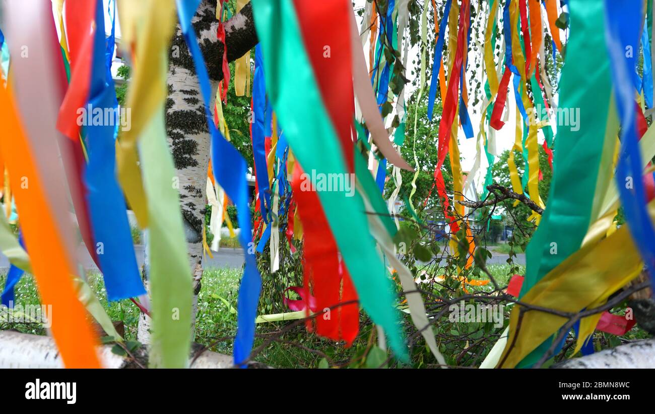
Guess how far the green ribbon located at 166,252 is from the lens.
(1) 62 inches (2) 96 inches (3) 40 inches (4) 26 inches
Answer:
(4) 26 inches
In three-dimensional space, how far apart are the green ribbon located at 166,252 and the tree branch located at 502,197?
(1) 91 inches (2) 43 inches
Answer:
(2) 43 inches
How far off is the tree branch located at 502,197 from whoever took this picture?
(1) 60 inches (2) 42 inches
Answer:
(1) 60 inches
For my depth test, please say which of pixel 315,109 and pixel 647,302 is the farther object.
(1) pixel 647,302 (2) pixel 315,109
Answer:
(1) pixel 647,302
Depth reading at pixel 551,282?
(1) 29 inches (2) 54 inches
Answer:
(1) 29 inches
